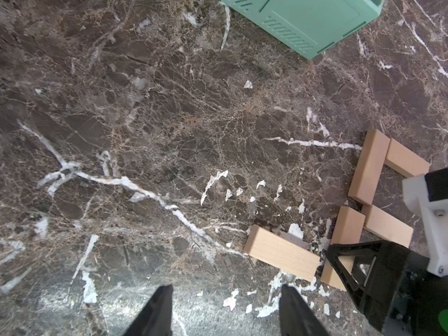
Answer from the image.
**Across, is the plank at (x=267, y=246) bigger than 5cm? Reply YES or NO.**
NO

**Distance of the plank at (x=267, y=246) from the lens? (Unit: centimeters)**
About 24.2cm

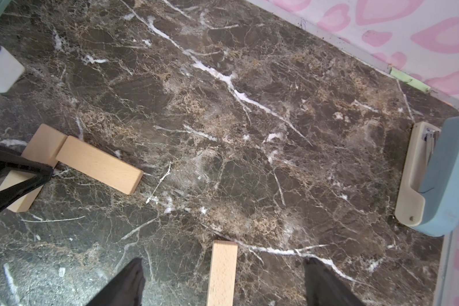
**Distance of the block at (x=78, y=155) from the lens? (Unit: centimeters)**
About 22.0cm

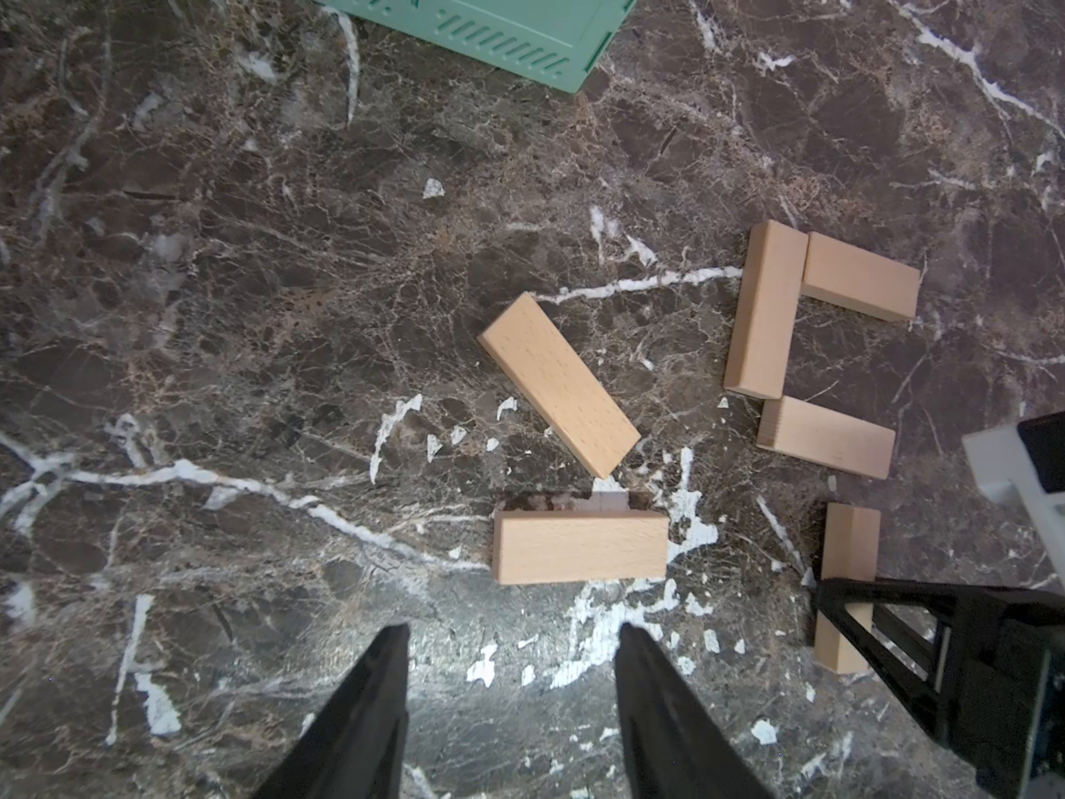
**Distance of the plank at (x=522, y=339) from the lens? (Unit: centimeters)**
About 20.8cm

